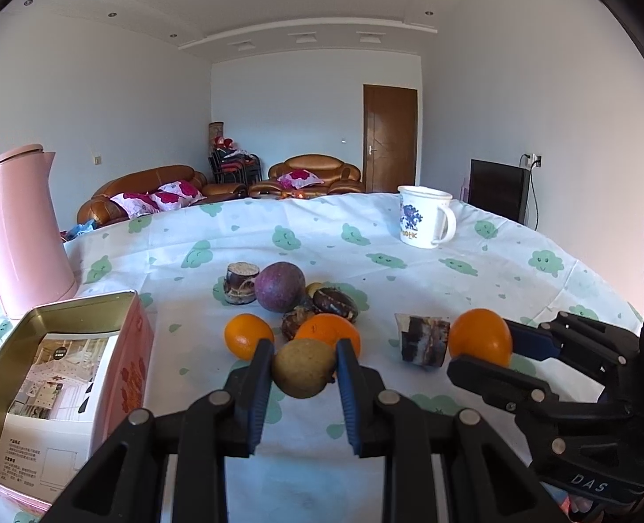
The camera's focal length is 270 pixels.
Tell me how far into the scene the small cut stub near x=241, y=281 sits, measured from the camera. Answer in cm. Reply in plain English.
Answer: Along the camera's viewing axis, the small cut stub near x=241, y=281 is 26.2 cm out.
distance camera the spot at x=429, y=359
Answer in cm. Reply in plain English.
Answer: The spot at x=429, y=359 sits 17.8 cm from the camera.
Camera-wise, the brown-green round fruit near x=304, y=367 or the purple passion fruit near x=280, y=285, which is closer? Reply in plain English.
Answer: Out of the brown-green round fruit near x=304, y=367 and the purple passion fruit near x=280, y=285, closest to the camera is the brown-green round fruit.
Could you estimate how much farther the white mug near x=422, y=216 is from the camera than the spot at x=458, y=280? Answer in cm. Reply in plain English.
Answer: From the camera, the white mug near x=422, y=216 is more distant than the spot at x=458, y=280 by 9.1 cm.
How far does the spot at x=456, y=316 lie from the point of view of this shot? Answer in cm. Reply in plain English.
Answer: In camera coordinates, the spot at x=456, y=316 has a depth of 25.5 cm.
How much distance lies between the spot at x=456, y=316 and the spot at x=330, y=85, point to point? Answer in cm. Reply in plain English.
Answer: The distance of the spot at x=456, y=316 from the spot at x=330, y=85 is about 450.4 cm.
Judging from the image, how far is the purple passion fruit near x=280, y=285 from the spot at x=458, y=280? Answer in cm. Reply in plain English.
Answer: The vector from the purple passion fruit near x=280, y=285 to the spot at x=458, y=280 has a length of 24.0 cm.
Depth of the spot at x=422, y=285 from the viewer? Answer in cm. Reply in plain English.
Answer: From the viewpoint of this photo, the spot at x=422, y=285 is 31.6 cm away.
